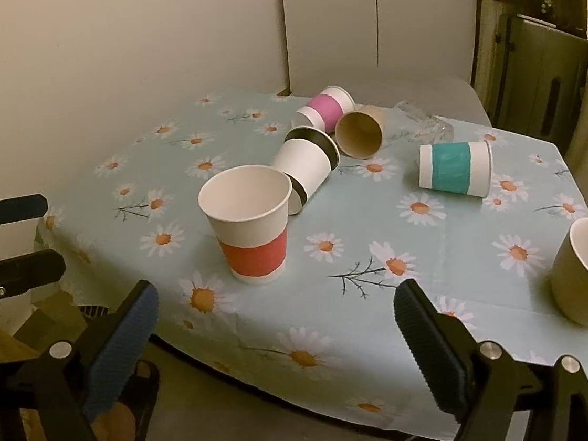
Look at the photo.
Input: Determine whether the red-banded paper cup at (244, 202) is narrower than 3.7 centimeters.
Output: No.
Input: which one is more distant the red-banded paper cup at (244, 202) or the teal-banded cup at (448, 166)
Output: The teal-banded cup.
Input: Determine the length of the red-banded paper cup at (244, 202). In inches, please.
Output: ~4.0 inches.
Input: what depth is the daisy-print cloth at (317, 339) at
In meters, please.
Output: ~0.240 meters.
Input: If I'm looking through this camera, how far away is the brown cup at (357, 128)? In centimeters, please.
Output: ~44.0 centimeters.
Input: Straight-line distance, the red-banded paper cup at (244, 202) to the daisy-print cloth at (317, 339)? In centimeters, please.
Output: ~12.9 centimeters.
